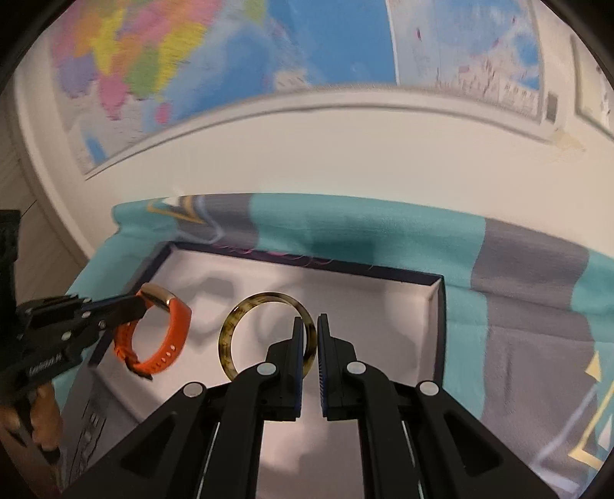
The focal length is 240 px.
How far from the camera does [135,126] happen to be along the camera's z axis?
242mm

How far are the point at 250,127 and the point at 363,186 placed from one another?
0.434ft

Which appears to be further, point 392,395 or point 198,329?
point 198,329

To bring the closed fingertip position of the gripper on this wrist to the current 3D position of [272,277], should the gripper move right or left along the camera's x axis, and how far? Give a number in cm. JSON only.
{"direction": "left", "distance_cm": 3.5}

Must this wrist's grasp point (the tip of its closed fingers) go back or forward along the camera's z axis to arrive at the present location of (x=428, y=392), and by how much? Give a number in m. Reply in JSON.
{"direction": "back", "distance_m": 0.066}

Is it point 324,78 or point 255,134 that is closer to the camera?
point 324,78

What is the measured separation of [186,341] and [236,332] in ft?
0.174

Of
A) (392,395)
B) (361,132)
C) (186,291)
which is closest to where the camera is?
(392,395)

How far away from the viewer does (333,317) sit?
0.611ft

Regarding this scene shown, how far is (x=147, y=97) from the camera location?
0.199 metres

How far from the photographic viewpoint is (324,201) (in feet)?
0.770

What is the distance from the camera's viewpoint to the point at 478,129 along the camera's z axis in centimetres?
13.1

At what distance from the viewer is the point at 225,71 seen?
0.535 feet

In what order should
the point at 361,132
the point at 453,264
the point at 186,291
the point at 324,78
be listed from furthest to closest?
the point at 186,291, the point at 453,264, the point at 361,132, the point at 324,78

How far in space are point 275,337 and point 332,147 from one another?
0.578 feet

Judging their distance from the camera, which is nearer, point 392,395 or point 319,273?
point 392,395

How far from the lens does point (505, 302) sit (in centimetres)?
16.0

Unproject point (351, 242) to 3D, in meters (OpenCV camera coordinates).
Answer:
(0.045, -0.024, 0.241)

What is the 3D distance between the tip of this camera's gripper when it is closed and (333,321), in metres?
0.058

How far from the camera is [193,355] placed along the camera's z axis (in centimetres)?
18.1

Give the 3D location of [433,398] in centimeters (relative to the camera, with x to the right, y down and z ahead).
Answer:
(4.1, 4.3, 6.0)

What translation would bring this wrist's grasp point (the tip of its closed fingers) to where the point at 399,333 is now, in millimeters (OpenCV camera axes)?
(69, 16, 37)

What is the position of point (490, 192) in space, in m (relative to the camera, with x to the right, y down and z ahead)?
(0.170, -0.069, 0.164)

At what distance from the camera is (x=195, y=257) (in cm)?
25.4

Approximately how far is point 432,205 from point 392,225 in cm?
4.7

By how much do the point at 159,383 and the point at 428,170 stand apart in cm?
31.1

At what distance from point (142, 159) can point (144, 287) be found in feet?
0.977
